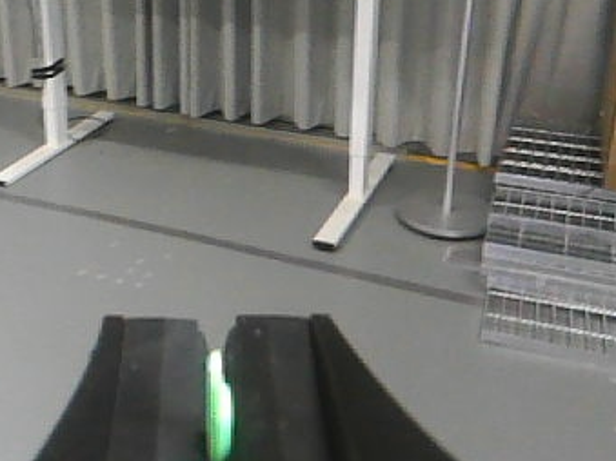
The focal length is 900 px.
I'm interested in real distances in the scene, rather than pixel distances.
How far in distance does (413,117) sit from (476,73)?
257 mm

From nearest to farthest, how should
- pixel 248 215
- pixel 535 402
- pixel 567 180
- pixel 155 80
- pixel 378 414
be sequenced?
pixel 378 414 < pixel 535 402 < pixel 567 180 < pixel 248 215 < pixel 155 80

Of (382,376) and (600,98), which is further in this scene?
(600,98)

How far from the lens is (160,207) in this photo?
251.5 cm

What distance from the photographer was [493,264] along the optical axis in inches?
84.43

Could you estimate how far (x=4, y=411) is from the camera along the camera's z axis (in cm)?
171.7

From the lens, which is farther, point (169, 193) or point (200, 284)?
point (169, 193)

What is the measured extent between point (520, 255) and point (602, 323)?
219mm

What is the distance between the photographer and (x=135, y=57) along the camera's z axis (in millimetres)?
3106

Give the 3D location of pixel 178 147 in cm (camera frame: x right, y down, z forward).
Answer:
(-42.0, -26.8, 290.2)

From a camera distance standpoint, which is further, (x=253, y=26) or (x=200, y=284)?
(x=253, y=26)

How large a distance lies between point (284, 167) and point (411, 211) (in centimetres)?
46.1

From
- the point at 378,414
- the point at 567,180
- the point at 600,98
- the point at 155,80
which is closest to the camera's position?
the point at 378,414

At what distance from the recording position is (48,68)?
269.7cm

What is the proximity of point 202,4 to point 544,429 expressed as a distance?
1.769 meters

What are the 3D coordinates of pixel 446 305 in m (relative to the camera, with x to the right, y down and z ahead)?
(0.313, 0.171, 2.140)

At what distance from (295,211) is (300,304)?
477mm

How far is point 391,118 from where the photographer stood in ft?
9.517

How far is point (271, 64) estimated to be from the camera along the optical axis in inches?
115.55

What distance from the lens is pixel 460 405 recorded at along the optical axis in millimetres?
1817

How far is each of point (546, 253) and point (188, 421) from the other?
208.5cm

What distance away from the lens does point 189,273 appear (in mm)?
2203

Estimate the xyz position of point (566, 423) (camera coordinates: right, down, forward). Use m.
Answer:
(0.476, 0.357, 1.793)
